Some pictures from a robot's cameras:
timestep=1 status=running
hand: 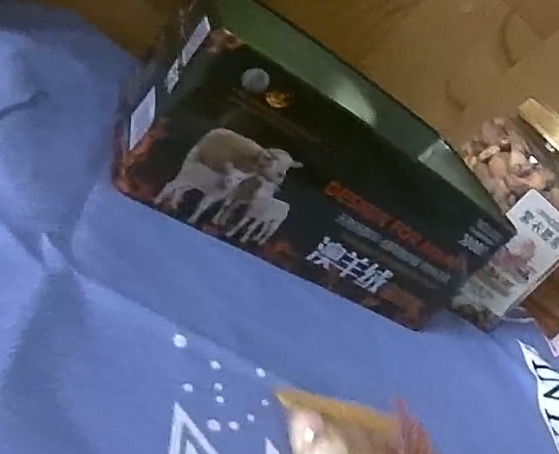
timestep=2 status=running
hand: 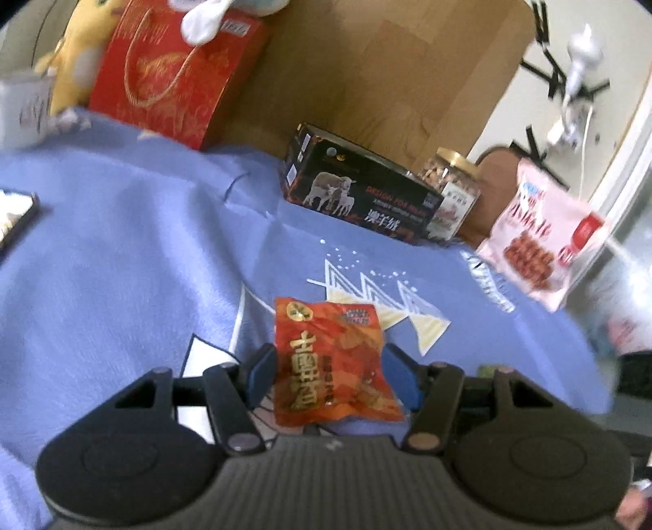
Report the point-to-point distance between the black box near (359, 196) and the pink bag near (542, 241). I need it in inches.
15.4 inches.
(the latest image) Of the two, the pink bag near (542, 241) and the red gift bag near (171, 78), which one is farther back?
The pink bag.
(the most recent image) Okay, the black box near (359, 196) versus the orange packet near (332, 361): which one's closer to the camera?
The orange packet.
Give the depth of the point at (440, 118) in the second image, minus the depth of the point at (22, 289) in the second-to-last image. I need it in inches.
10.7 inches.
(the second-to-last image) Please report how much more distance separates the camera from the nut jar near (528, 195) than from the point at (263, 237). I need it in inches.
3.6 inches.
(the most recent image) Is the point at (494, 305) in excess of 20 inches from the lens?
No.
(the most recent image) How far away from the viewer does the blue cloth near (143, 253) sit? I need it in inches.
6.7 inches.
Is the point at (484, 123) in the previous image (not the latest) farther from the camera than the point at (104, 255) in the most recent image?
Yes.
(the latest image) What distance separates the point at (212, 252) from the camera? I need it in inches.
7.7 inches.
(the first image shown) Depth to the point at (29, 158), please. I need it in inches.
9.7 inches.
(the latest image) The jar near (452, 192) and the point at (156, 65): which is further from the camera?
The jar near (452, 192).
